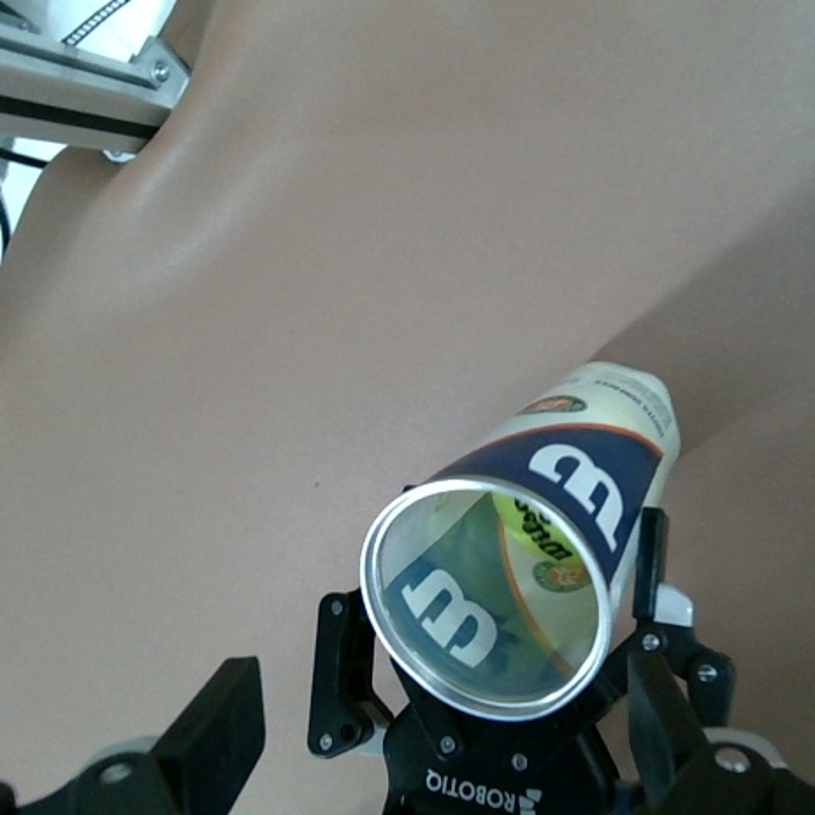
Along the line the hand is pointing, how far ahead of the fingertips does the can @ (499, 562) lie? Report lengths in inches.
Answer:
Close to 3.0 in.
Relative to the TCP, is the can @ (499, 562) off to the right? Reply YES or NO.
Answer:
YES.
